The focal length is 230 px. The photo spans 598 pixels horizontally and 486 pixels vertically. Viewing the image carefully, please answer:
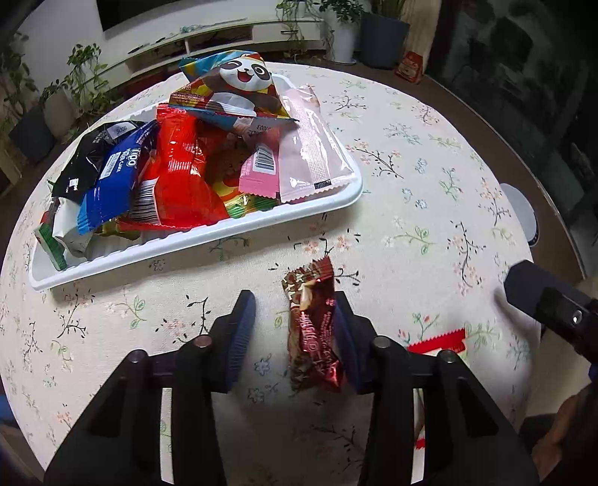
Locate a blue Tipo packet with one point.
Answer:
(111,180)

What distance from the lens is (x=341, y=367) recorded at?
3.55 inches

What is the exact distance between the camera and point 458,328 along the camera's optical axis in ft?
0.324

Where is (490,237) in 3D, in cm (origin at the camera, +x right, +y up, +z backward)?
(15.3, 0.1, -12.9)

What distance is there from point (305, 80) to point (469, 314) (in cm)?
29.2

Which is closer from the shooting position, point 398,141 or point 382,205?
point 382,205

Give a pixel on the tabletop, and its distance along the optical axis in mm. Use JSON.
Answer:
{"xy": [411, 156], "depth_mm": 168}

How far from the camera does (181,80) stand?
0.281m

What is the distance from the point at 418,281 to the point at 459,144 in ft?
0.623

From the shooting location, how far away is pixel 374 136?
0.178 metres

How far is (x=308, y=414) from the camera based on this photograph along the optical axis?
89 mm

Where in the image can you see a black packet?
(89, 156)

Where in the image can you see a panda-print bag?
[239, 90]

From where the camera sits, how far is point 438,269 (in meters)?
0.116

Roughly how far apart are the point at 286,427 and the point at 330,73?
373mm

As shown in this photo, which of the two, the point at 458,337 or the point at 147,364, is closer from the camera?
the point at 147,364

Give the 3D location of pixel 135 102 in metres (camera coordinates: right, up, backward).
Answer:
(-0.250, 0.219, -0.257)

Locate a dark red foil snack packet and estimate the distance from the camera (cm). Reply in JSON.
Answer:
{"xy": [314, 328], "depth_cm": 9.9}

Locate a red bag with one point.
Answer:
[179,176]

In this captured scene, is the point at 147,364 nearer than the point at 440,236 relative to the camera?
Yes

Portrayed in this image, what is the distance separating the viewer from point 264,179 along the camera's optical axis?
0.423 feet

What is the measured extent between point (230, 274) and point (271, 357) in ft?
0.167

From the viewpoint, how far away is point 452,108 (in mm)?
1406
